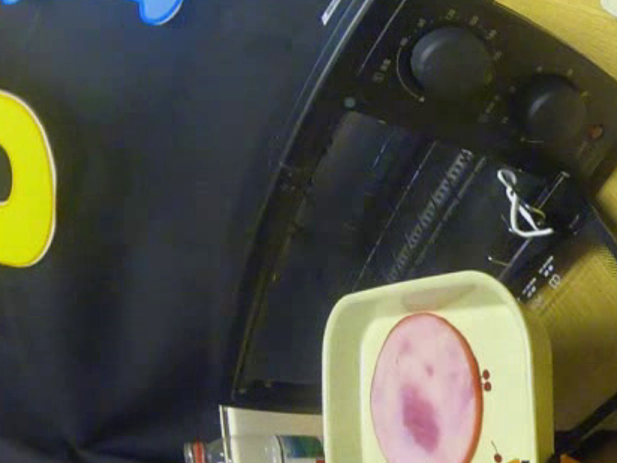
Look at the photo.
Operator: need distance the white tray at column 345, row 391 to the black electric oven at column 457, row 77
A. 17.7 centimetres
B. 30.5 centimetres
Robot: A.
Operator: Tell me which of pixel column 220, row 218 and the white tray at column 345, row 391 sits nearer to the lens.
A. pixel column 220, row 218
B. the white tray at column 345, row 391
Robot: B.
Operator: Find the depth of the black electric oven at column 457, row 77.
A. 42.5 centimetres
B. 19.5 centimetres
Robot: B.
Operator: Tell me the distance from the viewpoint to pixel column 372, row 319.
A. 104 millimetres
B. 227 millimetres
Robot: B.
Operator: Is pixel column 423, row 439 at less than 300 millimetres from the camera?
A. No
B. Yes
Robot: B.
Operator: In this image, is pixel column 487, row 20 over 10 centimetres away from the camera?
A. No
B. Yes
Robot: B.
